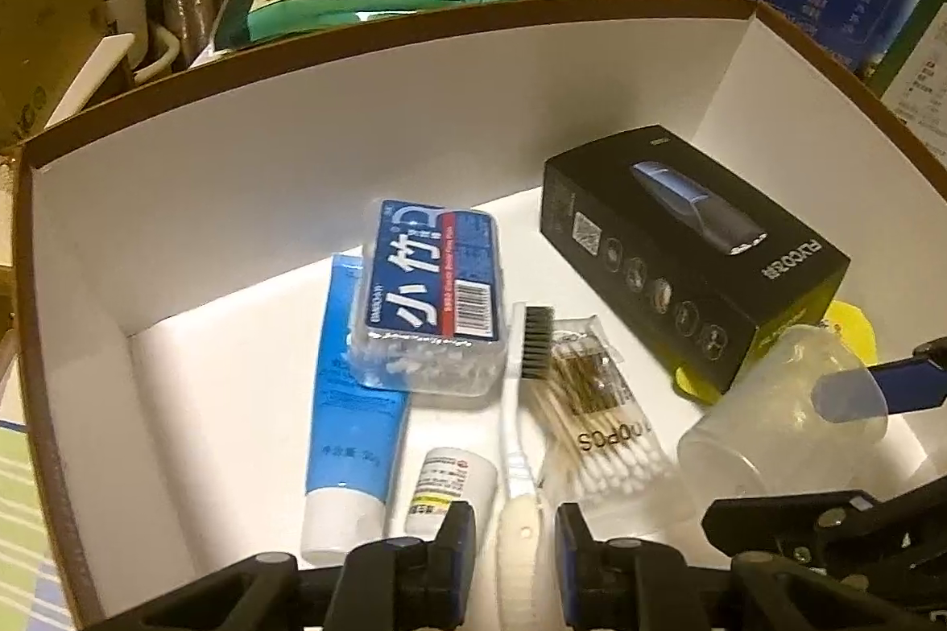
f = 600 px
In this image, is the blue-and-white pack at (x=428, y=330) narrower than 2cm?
No.
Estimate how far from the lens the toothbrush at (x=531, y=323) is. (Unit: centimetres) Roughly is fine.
Approximately 22cm.
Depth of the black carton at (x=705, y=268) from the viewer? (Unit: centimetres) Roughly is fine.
I'd say 22cm.
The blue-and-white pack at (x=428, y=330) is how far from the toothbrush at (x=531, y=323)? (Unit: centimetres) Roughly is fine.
The distance is about 4cm.
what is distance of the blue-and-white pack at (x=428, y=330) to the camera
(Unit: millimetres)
About 206mm.
